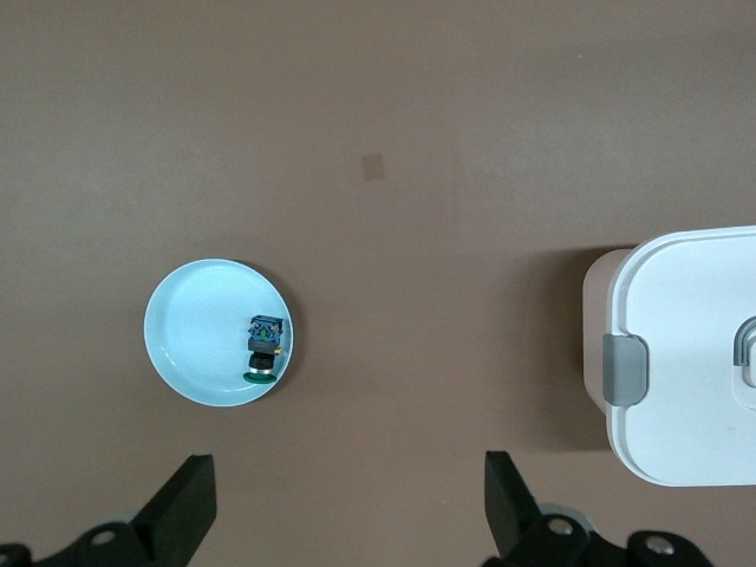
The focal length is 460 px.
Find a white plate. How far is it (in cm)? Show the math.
Pixel: (203, 306)
Edges: (144, 332), (292, 332)
Apparent size = 292 − 144 = 148 px
Physical size ≈ 18.3 cm
Depth = focal length × physical size ÷ apparent size = 460 × 18.3 ÷ 148 = 56.9 cm
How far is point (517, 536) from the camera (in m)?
0.110
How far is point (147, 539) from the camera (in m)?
0.110
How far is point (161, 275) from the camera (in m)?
0.568
